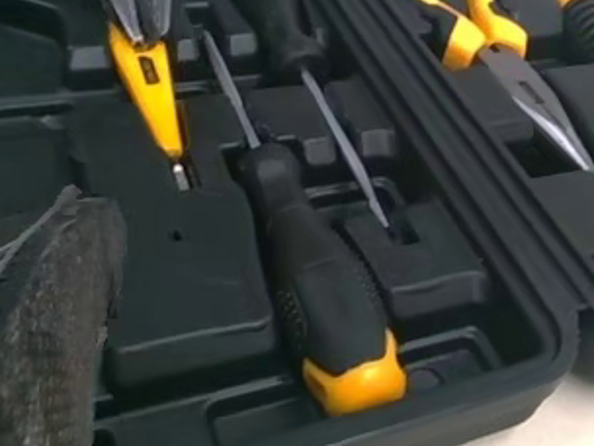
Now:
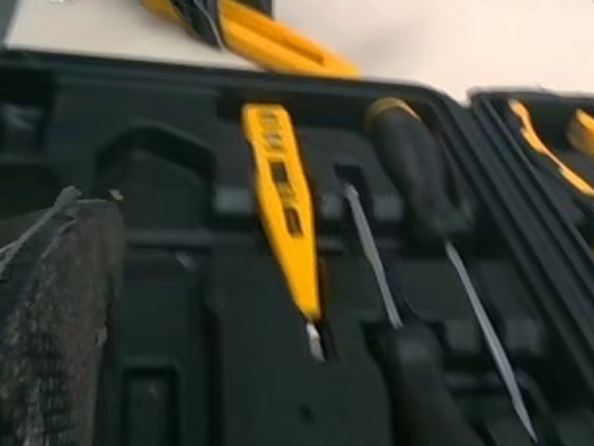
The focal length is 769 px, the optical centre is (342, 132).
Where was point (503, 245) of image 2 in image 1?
[354, 65]
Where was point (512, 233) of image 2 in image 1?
[363, 52]
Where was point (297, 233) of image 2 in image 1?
[155, 81]
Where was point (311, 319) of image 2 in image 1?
[174, 156]
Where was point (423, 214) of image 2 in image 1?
[277, 47]
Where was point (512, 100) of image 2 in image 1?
out of view
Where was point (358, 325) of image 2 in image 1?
[219, 153]
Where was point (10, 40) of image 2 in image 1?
out of view
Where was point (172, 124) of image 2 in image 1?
out of view
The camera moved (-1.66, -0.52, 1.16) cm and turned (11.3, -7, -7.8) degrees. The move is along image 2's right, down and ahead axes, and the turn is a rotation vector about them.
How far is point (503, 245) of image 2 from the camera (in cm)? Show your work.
Same point in image 1: (354, 65)
Lens distortion: small
Without the rotation = (354, 65) rotated by (-11.3, 7, 7.8) degrees = (448, 226)
Shift in x = 448 − 503 = -55 px
Pixels from centre = 448 − 342 = 106 px
Depth = (focal length × move right − pixels from centre × move ahead) ÷ shift = (769 × (-1.66) − 106 × 1.16) ÷ (-55) = (-1276.54 − 122.96) ÷ (-55) = -1399.5 ÷ (-55) = 25.4 cm
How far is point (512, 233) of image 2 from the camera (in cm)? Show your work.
Same point in image 1: (363, 52)
Lens distortion: small
Without the rotation = (363, 52) rotated by (-11.3, 7, 7.8) degrees = (458, 214)
Shift in x = 458 − 512 = -54 px
Pixels from centre = 458 − 342 = 116 px
Depth = (focal length × move right − pixels from centre × move ahead) ÷ shift = (769 × (-1.66) − 116 × 1.16) ÷ (-54) = (-1276.54 − 134.56) ÷ (-54) = -1411.1 ÷ (-54) = 26.1 cm
